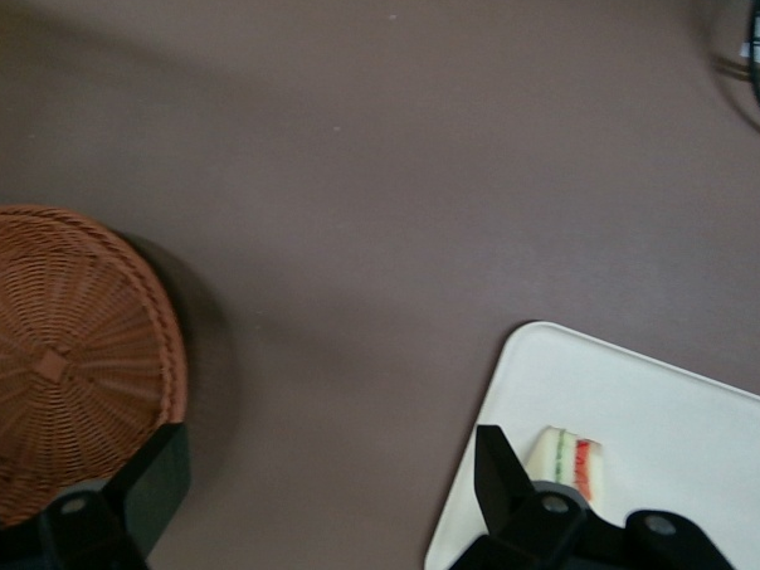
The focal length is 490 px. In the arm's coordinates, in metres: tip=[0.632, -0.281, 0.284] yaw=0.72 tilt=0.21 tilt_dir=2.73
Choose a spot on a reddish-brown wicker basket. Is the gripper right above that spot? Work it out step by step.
Reddish-brown wicker basket: pixel (76, 365)
Going straight down, the gripper lands at: (386, 340)
Error right in the image ≈ -0.286 m
Error up in the image ≈ -0.020 m
Image right, in the arm's axes = (cos(yaw), sin(yaw)) = (cos(0.72), sin(0.72)) = (0.752, 0.659)
Image up, in the arm's axes = (-sin(yaw), cos(yaw)) = (-0.659, 0.752)
Move = error right × image right + error up × image up = -0.286 × (0.752, 0.659) + (-0.020) × (-0.659, 0.752) = (-0.202, -0.204) m
Target = tip + move = (0.632, -0.281) + (-0.202, -0.204) = (0.430, -0.485) m
Length of the move = √((-0.202)² + (-0.204)²) = 0.287 m
Lined up (within 0.02 m)? 0.287 ≥ 0.02, so no
